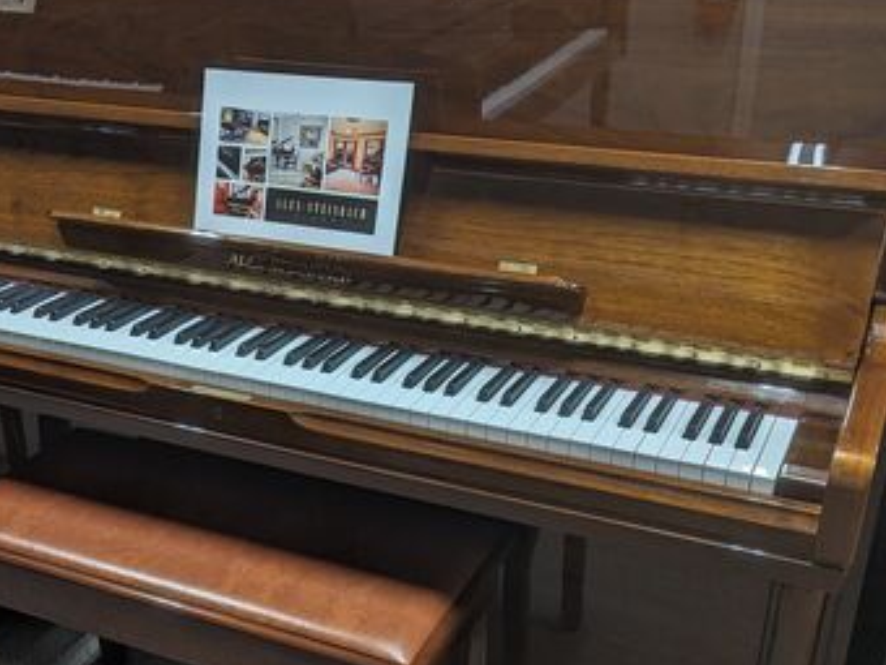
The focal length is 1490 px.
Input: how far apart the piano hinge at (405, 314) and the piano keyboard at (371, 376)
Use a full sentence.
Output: The Euclidean distance from the piano hinge at (405, 314) to the piano keyboard at (371, 376) measures 0.11 m.
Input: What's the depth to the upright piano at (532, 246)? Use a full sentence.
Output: From the look of it, the upright piano at (532, 246) is 1.89 m from the camera.
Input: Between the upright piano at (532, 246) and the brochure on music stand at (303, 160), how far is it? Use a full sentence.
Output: Between the brochure on music stand at (303, 160) and the upright piano at (532, 246), the distance is 0.33 m.
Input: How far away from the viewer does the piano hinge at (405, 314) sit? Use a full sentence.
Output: The photo places the piano hinge at (405, 314) at a depth of 1.95 m.
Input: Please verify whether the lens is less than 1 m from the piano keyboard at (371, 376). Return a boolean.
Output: false
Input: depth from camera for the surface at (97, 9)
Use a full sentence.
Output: From the viewpoint of this photo, the surface at (97, 9) is 2.10 m away.
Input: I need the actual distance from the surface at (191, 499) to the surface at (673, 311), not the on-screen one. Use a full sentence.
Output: Measured in 3D, the distance from the surface at (191, 499) to the surface at (673, 311) is 0.71 m.
